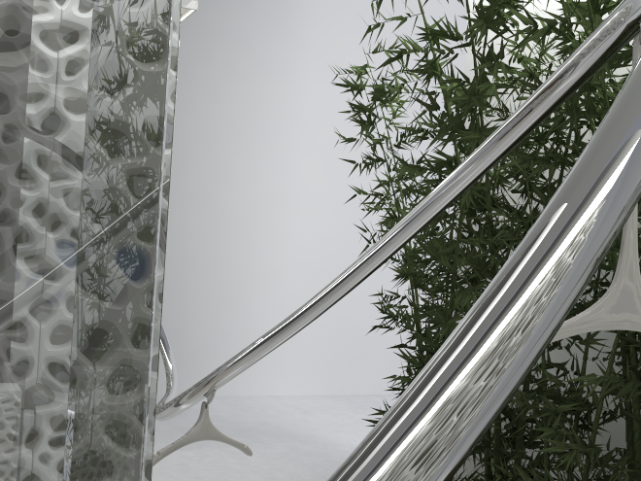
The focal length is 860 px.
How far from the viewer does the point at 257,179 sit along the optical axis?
351 inches

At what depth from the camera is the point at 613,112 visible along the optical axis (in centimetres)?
76

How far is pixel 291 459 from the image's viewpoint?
20.5ft

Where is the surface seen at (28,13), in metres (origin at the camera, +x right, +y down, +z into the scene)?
(-0.46, -0.36, 1.34)

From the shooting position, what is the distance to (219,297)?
344 inches

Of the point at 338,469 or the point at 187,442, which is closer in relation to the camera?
the point at 338,469

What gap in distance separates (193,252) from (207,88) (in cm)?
165

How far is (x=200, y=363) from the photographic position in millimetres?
8671

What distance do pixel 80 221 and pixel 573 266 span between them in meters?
0.94

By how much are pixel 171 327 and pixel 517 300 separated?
8.13 m

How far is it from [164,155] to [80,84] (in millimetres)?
178

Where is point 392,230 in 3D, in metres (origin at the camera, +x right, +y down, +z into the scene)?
(0.20, -0.03, 2.35)

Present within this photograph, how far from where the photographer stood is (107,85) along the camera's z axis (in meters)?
1.40

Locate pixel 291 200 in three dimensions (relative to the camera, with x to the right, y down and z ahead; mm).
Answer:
(-304, -420, 9079)

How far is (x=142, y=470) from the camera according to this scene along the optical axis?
143 centimetres

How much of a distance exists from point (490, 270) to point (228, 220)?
5.00m

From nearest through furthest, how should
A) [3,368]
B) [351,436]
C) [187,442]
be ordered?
[3,368]
[187,442]
[351,436]

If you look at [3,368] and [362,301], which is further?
[362,301]

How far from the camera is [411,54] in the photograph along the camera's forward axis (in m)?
9.69

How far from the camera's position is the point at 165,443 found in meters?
6.47

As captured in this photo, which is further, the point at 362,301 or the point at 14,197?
the point at 362,301

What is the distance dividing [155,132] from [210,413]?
21.8 feet

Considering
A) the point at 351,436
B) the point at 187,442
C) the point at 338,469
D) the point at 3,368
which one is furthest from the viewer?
the point at 351,436
